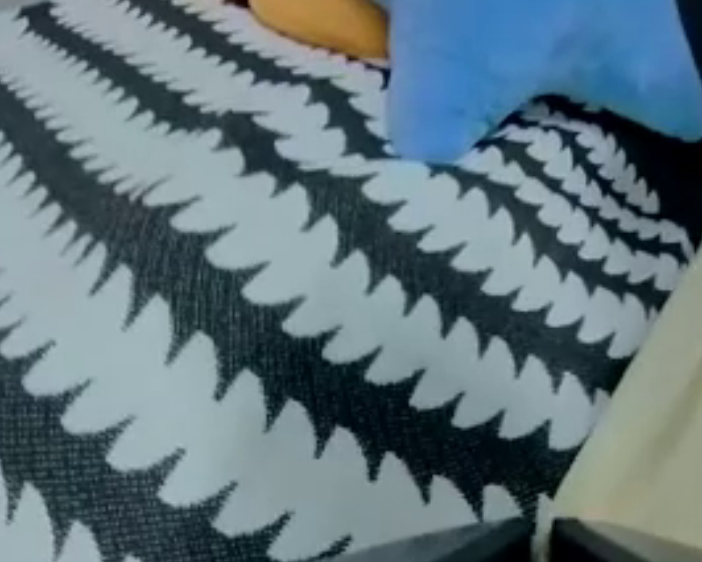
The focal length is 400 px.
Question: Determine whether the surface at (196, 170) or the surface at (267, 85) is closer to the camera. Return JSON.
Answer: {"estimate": "surface at (196, 170)"}

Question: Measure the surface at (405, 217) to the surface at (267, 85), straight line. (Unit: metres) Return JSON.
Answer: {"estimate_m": 0.12}

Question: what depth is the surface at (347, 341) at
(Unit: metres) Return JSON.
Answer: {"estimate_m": 0.14}

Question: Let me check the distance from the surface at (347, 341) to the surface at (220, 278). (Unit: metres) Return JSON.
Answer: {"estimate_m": 0.05}

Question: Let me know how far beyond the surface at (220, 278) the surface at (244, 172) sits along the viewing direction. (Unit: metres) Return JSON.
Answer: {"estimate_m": 0.03}

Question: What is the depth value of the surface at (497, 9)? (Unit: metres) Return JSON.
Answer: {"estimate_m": 0.19}

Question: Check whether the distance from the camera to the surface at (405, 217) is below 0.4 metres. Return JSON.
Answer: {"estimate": true}

